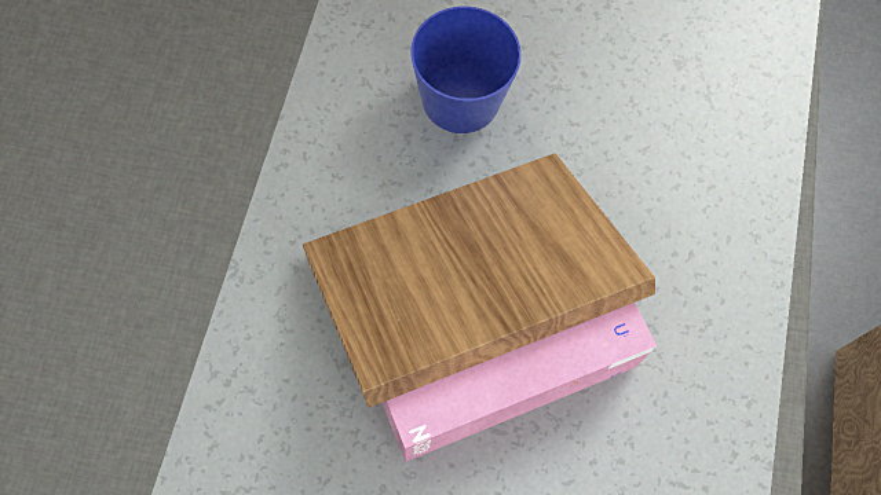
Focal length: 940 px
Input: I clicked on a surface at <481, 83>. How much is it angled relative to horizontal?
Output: Approximately 0 degrees
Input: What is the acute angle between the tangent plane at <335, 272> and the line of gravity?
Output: Approximately 64 degrees
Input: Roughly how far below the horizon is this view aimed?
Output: Approximately 69 degrees
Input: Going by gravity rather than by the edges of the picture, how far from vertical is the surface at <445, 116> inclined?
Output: Approximately 8 degrees
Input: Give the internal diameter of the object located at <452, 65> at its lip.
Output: Approximately 6 centimetres
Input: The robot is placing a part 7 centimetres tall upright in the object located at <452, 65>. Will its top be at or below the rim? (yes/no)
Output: No
